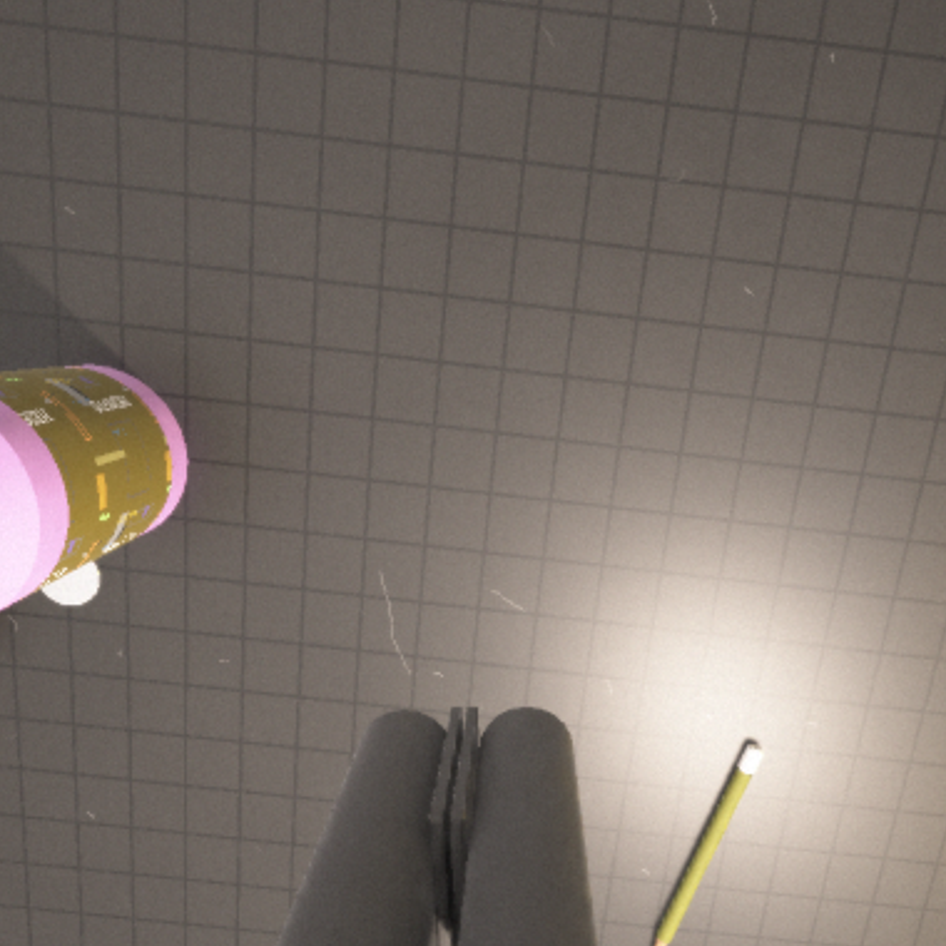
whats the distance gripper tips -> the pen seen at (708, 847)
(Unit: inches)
10.8

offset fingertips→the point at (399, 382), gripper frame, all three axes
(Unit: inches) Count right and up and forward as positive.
-1.5, 1.9, 8.6

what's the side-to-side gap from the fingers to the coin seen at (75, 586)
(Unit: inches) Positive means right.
-6.7

